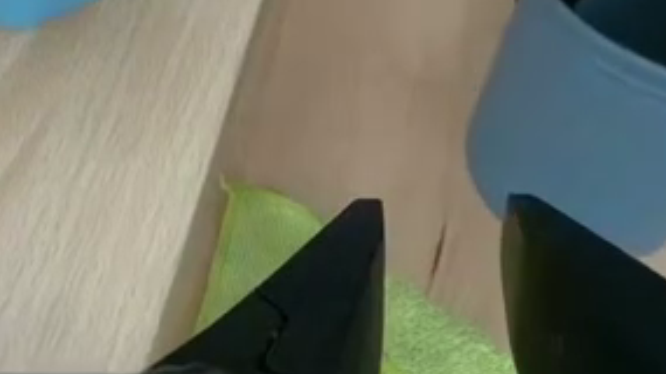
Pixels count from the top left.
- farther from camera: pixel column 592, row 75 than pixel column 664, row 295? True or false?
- True.
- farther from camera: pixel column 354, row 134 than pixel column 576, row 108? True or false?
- True.
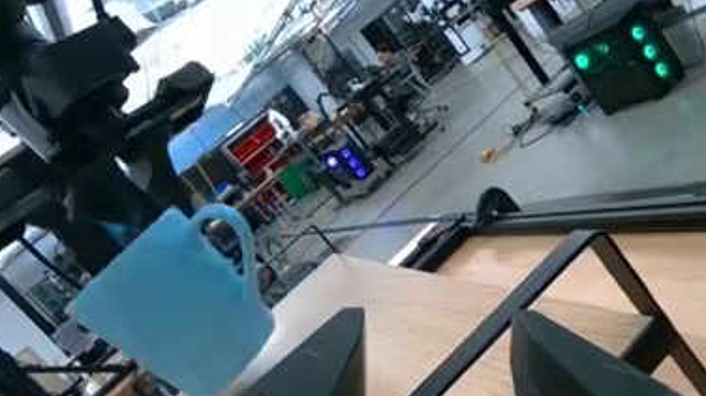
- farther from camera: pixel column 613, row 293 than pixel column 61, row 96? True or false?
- True.
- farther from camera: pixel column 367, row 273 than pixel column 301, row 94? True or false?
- False.
